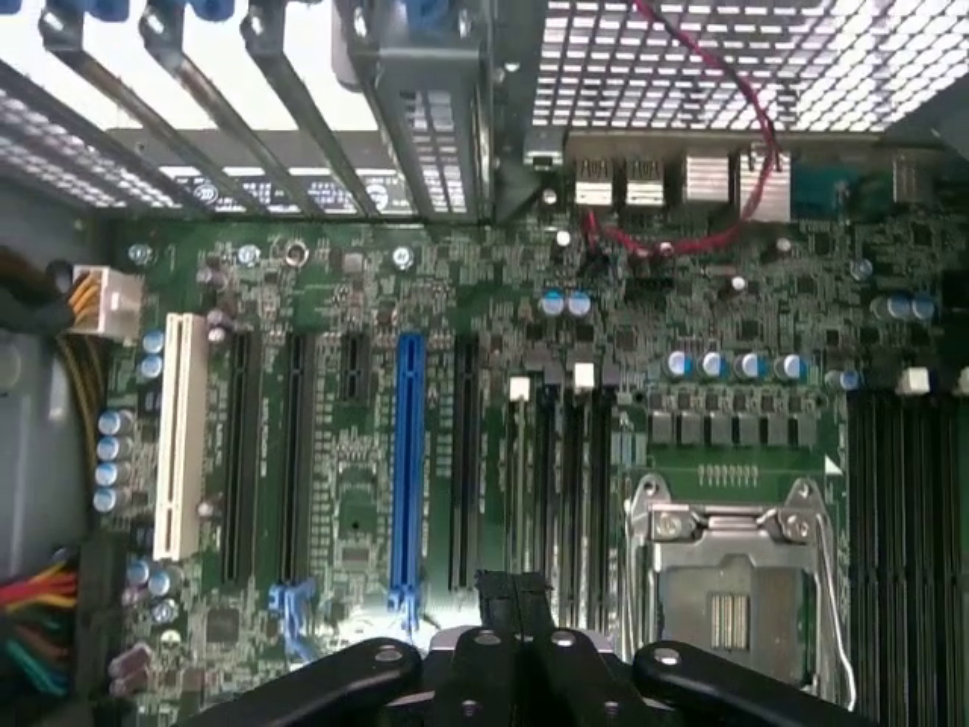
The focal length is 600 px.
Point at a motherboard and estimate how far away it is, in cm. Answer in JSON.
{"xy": [421, 408], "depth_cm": 21.5}
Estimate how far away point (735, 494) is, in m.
0.215
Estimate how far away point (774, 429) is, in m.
0.211
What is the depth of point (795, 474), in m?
0.216
